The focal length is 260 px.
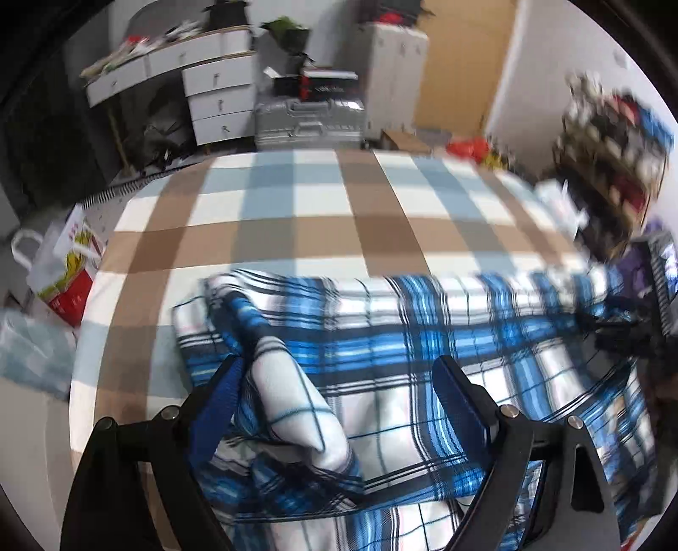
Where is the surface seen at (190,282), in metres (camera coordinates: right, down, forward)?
(-0.118, -0.006, 0.179)

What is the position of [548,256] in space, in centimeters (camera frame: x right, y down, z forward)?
(27.2, -4.3, 26.4)

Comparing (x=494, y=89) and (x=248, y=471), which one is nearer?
(x=248, y=471)

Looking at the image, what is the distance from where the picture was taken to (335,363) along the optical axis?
0.16 m

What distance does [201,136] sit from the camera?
0.97 metres

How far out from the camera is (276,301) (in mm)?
172

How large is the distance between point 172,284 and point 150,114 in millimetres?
1415

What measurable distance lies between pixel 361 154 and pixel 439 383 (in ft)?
1.09

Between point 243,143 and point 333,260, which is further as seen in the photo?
point 243,143

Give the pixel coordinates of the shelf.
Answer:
(610,135)

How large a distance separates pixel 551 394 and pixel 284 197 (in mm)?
313

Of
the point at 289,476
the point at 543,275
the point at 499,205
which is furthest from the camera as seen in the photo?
the point at 499,205

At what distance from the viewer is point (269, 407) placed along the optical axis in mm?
109

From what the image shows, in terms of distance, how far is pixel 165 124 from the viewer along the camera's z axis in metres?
0.91

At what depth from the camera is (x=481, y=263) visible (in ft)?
0.76

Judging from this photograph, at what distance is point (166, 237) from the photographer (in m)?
0.20

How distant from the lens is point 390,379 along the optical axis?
152 millimetres

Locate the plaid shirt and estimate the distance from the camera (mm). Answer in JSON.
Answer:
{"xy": [381, 338], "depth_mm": 168}

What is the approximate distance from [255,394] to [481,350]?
0.517 ft
